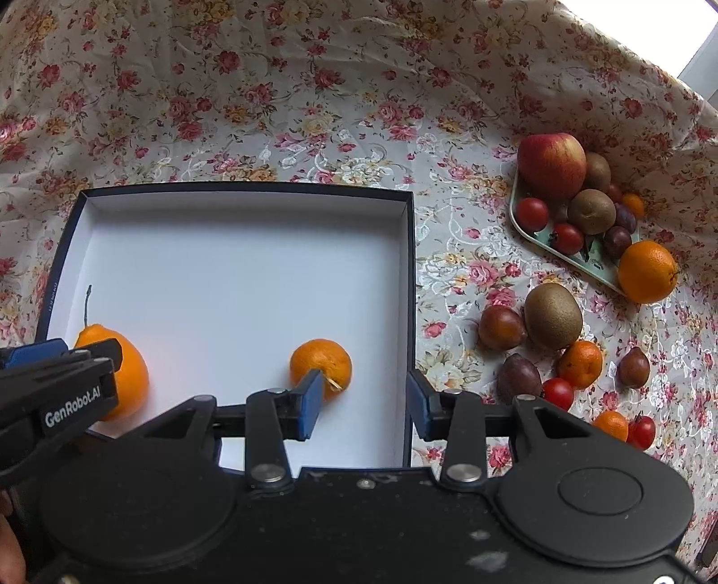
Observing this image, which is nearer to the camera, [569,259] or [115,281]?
[115,281]

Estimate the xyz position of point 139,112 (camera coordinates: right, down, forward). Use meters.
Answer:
(-0.248, -0.198, 0.259)

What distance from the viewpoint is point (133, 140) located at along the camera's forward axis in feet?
0.905

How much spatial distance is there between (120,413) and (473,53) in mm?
448

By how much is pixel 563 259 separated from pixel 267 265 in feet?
0.907

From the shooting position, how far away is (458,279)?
10.69 inches

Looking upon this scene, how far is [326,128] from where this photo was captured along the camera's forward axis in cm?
31.5

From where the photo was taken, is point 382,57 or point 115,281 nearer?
point 115,281

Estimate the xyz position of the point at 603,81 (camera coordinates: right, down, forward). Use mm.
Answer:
(255, -231, 240)

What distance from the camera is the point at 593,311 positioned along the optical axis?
0.905 feet

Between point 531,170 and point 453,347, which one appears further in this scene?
point 531,170

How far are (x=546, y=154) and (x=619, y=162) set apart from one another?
0.136 metres

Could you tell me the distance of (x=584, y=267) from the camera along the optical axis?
27.9 centimetres

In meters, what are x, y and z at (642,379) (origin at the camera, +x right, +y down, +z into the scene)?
(0.258, 0.080, 0.230)

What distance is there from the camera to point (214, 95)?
0.912 ft

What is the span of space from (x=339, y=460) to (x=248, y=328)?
0.116 metres

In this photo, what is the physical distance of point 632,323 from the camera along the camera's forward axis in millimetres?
272

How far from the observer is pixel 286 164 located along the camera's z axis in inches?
11.75

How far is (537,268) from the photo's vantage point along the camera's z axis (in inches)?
11.19

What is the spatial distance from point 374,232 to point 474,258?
0.295 ft

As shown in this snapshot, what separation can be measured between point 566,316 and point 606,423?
103 mm
